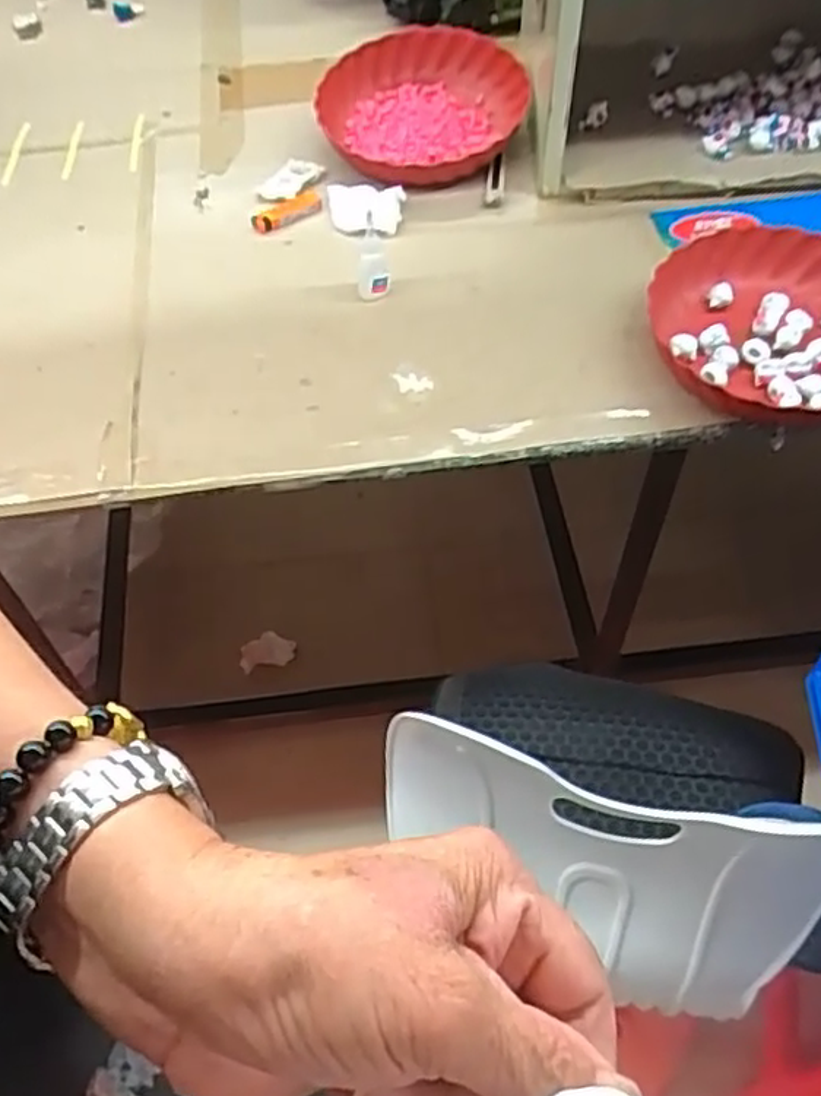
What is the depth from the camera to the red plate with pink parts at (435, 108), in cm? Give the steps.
Opposite edges: (314, 104), (530, 104)
Real span parallel to the image plane ≈ 26.5 cm
Span in the image = 530 - 314 = 216 px
Focal length ≈ 880 px
Depth = focal length · real span / span in the image = 880 · 26.5 / 216 = 108.0 cm
